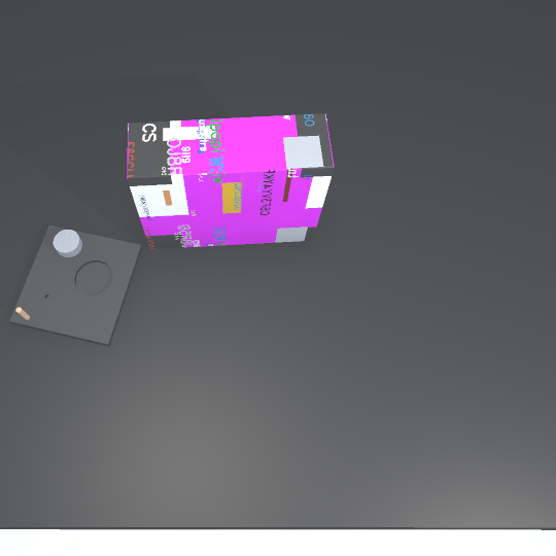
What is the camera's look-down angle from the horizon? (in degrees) 67 degrees
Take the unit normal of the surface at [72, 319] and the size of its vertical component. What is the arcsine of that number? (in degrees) 90 degrees
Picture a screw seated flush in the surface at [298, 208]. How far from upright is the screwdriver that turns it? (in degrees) 90 degrees
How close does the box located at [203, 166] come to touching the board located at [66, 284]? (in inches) 0.3 in
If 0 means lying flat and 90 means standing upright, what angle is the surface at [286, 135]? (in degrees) 0 degrees
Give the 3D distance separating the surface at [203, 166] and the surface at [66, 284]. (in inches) 7.9 in
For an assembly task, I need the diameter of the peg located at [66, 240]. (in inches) 1.1 in
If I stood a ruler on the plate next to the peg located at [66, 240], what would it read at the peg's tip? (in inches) 0.4 in
